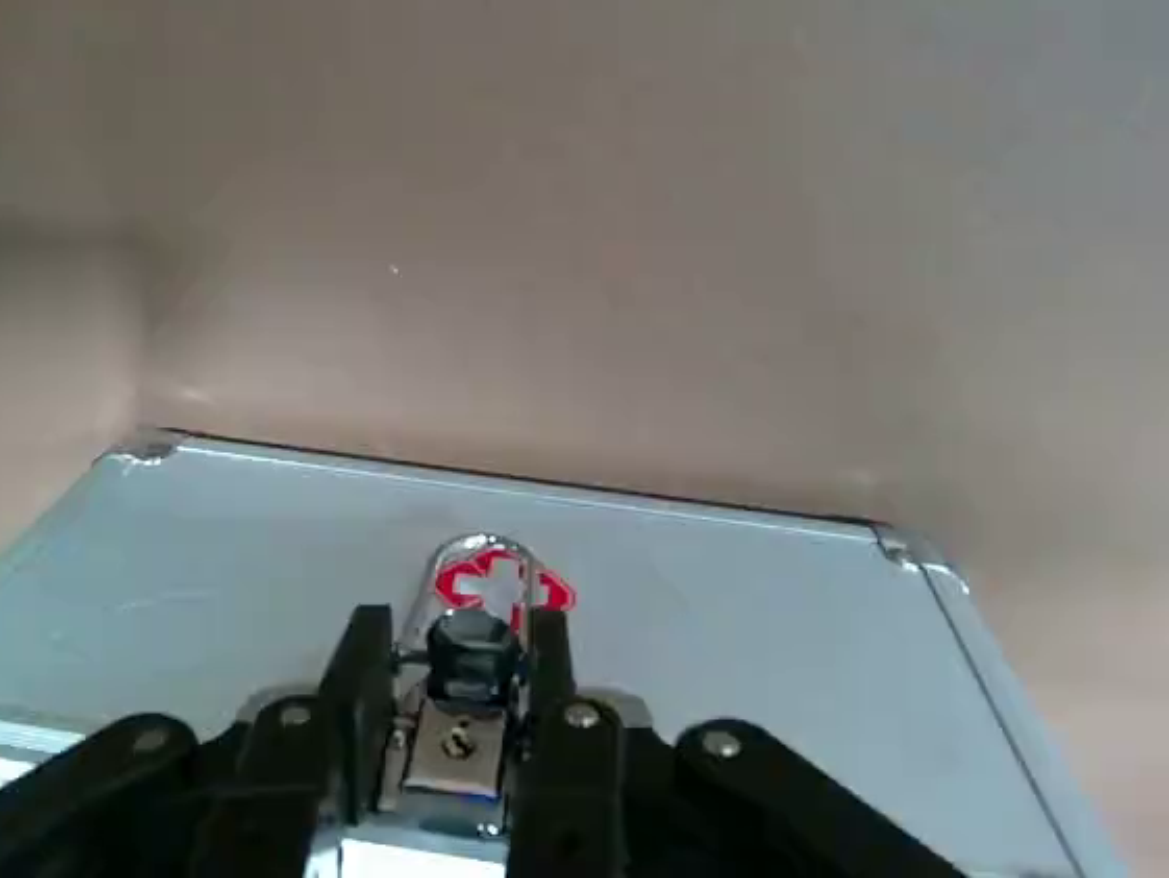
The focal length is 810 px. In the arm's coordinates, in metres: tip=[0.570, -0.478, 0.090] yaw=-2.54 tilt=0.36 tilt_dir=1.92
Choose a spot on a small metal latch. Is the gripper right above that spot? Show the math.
Small metal latch: pixel (457, 749)
Going straight down, the gripper lands at: (463, 651)
Gap right in the image ≈ 0.003 m
Gap up in the image ≈ 0.001 m
Image right, in the arm's axes = (cos(yaw), sin(yaw)) = (cos(-2.54), sin(-2.54)) = (-0.824, -0.566)
Image up, in the arm's axes = (-sin(yaw), cos(yaw)) = (0.566, -0.824)
Move = gap right × image right + gap up × image up = 0.003 × (-0.824, -0.566) + 0.001 × (0.566, -0.824) = (-0.002, -0.003) m
Goal = tip + move = (0.570, -0.478) + (-0.002, -0.003) = (0.568, -0.481) m
Distance to move = √((-0.002)² + (-0.003)²) = 0.004 m
Lined up (within 0.02 m)? 0.004 < 0.02, so yes
